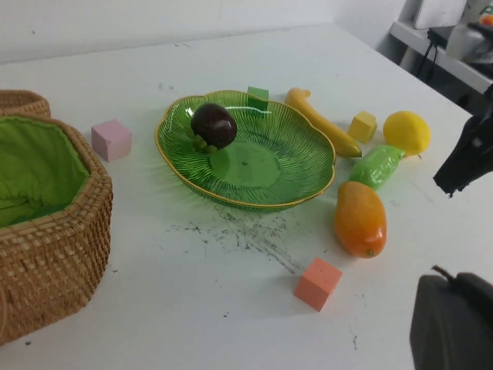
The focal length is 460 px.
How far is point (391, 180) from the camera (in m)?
0.732
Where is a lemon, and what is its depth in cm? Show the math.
Position in the image: (406, 132)
Opposite edges: (386, 118), (428, 146)
Size in pixels = √((428 - 386)² + (146 - 118)²) = 50 px
Physical size ≈ 8.3 cm
Depth = focal length × physical size / size in pixels = 460 × 8.3 / 50 = 76.4 cm
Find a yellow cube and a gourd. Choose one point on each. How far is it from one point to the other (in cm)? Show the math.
Yellow cube: at (362, 126), depth ≈ 77.1 cm
Gourd: at (377, 165), depth ≈ 66.6 cm
Gap across the image ≈ 7.1 cm
Depth gap = 77.1 - 66.6 = 10.5 cm
Total distance = √(gap across the image² + depth gap²) = √(7.1² + 10.5²) = 12.7 cm
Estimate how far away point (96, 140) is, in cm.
59.2
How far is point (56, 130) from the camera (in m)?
0.436
